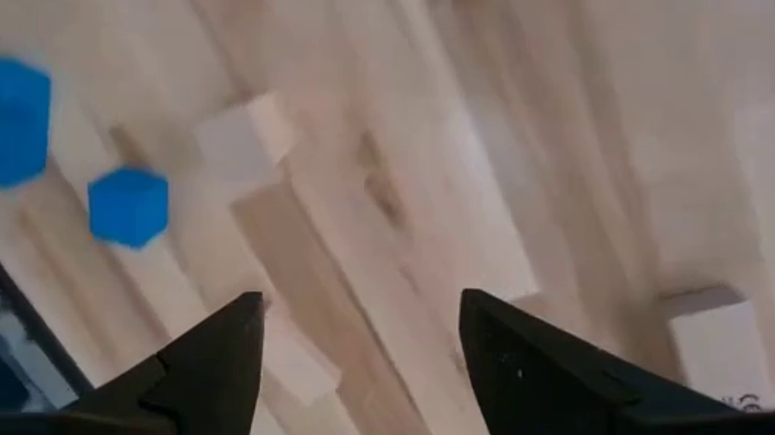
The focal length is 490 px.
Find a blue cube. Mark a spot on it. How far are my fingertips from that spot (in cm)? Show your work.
Where the fingertips would meet: at (368, 309), depth ≈ 10.9 cm
Blue cube: at (127, 204), depth ≈ 24.7 cm
Forward = object depth - fingertip depth = 24.7 - 10.9 = 13.8 cm
Right of the fingertips ≈ -10.8 cm
Down from the fingertips ≈ -2.9 cm
Total distance = sqrt(forward^2 + right^2 + down^2) = sqrt(13.8^2 + (-10.8)^2 + (-2.9)^2) = 17.8 cm
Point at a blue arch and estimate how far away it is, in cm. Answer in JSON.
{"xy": [6, 121], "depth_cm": 26.5}
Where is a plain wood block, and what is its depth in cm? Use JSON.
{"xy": [243, 139], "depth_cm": 21.4}
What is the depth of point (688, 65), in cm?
18.6
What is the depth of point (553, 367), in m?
0.07
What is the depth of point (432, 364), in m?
0.28
